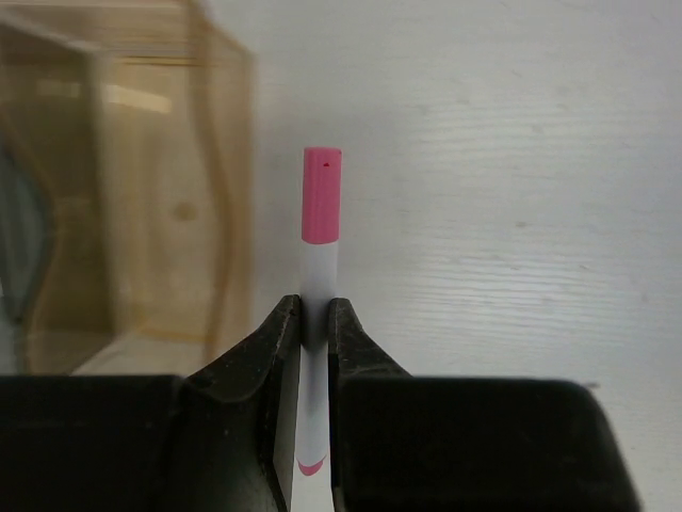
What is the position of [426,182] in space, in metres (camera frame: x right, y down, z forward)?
(0.043, -0.035, 0.192)

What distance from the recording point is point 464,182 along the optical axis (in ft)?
0.622

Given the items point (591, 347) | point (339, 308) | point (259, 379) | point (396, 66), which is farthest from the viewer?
point (591, 347)

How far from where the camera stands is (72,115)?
20.0 centimetres

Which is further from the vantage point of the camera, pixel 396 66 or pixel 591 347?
pixel 591 347

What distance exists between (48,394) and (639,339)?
239 millimetres

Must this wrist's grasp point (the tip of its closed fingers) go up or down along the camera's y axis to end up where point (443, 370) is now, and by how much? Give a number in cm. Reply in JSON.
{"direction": "down", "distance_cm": 4.0}

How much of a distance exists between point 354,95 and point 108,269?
0.508ft

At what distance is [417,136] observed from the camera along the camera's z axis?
18.7 centimetres

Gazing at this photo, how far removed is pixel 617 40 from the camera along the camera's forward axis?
0.549 feet

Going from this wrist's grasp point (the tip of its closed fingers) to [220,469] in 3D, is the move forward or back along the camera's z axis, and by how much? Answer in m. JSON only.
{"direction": "back", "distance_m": 0.101}

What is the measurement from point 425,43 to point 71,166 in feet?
0.588

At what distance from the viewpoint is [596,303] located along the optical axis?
0.196 m

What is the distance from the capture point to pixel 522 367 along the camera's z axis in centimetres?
21.0

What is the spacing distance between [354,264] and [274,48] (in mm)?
105

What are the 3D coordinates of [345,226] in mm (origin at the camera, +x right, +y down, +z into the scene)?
(6, -16, 202)

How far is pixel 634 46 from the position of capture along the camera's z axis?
0.167m

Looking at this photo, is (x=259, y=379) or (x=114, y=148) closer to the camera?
(x=259, y=379)

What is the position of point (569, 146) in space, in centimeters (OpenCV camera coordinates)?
(10.3, -4.9, 18.0)

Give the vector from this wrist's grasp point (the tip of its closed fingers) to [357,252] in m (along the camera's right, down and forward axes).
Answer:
(0.017, -0.021, 0.055)

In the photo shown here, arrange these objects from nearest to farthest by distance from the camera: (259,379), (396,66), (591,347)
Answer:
(259,379), (396,66), (591,347)

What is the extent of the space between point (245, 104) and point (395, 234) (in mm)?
92

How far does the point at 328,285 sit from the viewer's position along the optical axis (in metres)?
0.136

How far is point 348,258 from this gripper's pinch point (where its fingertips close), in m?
0.060

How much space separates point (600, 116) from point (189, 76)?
0.181 metres

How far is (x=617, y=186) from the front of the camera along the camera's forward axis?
181 mm
